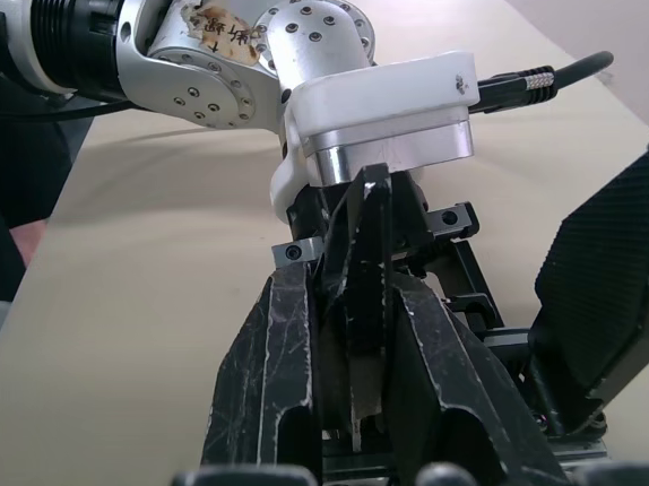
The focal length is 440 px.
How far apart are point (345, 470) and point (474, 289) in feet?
0.235

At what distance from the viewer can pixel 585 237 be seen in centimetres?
8.4

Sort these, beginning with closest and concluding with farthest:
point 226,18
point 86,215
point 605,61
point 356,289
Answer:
point 356,289
point 605,61
point 226,18
point 86,215

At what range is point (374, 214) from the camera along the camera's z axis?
0.220 ft

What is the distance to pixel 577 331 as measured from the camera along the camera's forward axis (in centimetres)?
8.8

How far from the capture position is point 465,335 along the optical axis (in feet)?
0.235

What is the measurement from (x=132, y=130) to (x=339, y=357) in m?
0.267

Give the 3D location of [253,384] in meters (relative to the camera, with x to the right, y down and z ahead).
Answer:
(-0.010, 0.019, 0.061)

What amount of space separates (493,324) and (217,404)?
3.59 inches

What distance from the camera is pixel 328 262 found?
3.16 inches

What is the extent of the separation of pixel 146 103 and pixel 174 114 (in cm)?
1.4

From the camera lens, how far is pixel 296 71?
17.1 centimetres

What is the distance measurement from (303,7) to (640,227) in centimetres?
15.7

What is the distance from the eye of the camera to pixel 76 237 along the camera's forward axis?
22.6 centimetres

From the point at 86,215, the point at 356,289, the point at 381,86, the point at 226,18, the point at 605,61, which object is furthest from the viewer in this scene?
the point at 86,215

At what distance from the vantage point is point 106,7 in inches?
7.08

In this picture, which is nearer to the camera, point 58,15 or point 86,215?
point 58,15

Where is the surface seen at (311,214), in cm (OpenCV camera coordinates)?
(-0.4, -1.0, 14.4)

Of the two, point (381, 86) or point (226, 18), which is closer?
point (381, 86)

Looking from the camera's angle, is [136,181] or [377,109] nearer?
[377,109]

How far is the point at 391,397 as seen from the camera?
7.8 cm

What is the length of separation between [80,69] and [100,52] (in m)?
0.017

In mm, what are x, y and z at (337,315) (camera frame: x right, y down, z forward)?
(2, 12, 77)
